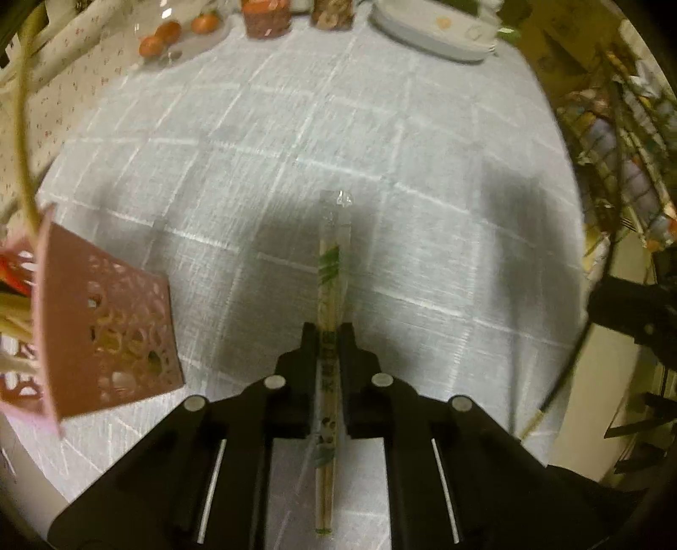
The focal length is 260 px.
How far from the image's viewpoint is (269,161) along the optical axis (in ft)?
0.539

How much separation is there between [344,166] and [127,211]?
6.49 inches

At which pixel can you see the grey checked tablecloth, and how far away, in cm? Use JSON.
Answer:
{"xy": [339, 139], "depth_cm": 17.1}

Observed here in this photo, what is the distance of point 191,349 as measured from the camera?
132 mm

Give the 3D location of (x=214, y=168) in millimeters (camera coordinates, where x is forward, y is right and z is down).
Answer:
(162, -79, -69)

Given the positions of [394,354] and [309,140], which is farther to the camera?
[309,140]

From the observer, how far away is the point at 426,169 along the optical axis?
169mm

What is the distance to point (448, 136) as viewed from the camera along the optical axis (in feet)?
0.586

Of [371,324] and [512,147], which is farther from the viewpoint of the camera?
[512,147]

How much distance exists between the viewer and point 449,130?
0.181 meters

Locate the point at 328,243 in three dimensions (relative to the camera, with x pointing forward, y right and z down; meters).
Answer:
(0.140, 0.001, -0.012)

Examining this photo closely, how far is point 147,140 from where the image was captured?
16.9 centimetres

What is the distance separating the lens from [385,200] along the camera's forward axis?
0.160 m

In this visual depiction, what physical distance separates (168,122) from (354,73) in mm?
177

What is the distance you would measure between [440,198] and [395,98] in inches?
4.10

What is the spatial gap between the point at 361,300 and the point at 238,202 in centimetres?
9.7

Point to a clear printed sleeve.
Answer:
[333, 270]

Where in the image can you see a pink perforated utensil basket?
(105, 334)

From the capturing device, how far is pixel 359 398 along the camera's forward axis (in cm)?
7.0

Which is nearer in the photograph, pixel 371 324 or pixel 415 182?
pixel 371 324
